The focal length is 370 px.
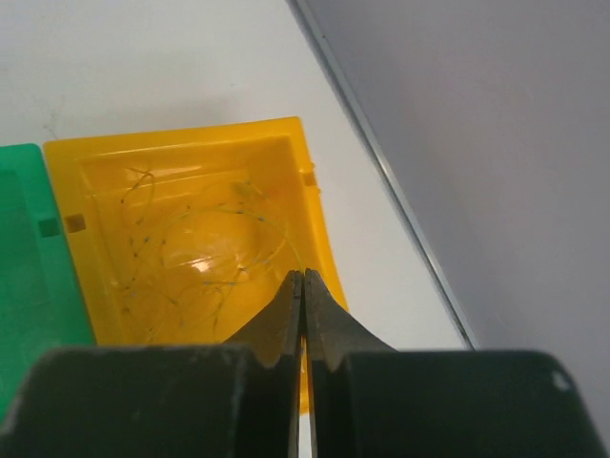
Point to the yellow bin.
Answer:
(191,172)

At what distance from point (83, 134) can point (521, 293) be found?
14.43 inches

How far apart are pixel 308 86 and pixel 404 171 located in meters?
0.132

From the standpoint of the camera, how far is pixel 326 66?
1.156 feet

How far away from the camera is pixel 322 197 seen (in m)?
0.290

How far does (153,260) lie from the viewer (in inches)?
8.97

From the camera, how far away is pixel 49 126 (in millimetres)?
215

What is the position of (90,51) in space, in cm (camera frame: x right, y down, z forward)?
(-13.3, -11.3, 22.6)

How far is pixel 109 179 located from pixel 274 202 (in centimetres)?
9.2

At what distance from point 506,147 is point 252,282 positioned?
21.0 centimetres

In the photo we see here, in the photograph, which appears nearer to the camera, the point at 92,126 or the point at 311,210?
the point at 311,210

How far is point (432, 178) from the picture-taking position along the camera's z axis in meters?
0.344

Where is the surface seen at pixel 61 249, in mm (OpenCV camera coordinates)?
(-98, 6, 148)

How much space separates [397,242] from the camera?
0.319 metres

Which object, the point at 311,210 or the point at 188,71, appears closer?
the point at 311,210

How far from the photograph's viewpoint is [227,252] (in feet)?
0.816

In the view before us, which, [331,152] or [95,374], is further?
[331,152]

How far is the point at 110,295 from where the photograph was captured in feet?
0.504
